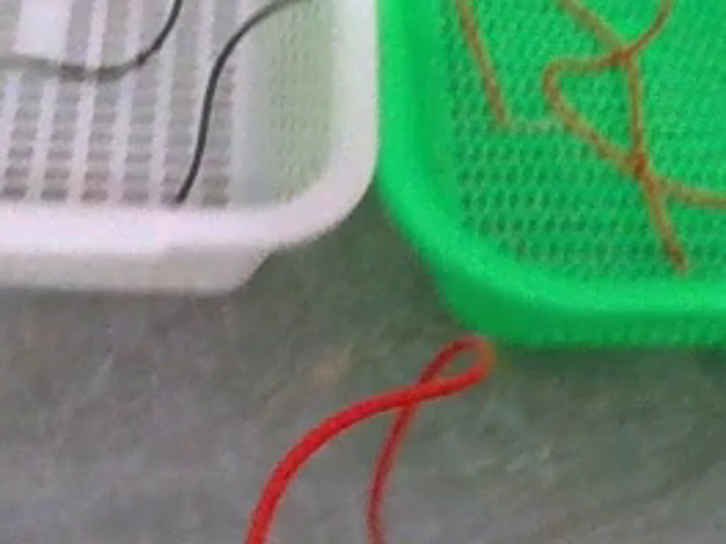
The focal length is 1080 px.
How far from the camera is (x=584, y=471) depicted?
39.7cm

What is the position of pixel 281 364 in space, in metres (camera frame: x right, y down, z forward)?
(-0.031, 0.034, 0.406)

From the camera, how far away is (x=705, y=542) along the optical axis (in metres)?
0.389

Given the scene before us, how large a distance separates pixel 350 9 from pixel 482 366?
139 millimetres

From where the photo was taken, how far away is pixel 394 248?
1.428ft

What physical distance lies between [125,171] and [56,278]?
0.060 metres

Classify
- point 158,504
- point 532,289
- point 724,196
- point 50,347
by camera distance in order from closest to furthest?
point 532,289 < point 158,504 < point 50,347 < point 724,196

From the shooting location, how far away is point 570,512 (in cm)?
38.9

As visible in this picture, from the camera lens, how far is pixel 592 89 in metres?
0.478

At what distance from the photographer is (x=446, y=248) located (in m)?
0.323

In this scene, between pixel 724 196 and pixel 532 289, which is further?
pixel 724 196

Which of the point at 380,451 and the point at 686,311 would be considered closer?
the point at 686,311

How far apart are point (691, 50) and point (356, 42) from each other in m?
0.214

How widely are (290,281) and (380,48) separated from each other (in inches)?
4.21

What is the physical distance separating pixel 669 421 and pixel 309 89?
7.18 inches

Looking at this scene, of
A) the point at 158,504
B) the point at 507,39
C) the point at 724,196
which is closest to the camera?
the point at 158,504

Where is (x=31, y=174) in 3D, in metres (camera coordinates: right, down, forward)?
(-0.133, -0.039, 0.427)

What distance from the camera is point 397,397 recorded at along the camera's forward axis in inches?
15.67

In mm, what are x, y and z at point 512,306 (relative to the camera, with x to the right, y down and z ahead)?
(44, 10, 323)

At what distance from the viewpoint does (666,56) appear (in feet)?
1.618

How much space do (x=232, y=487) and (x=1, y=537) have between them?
80mm

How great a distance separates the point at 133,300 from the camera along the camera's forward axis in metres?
0.411
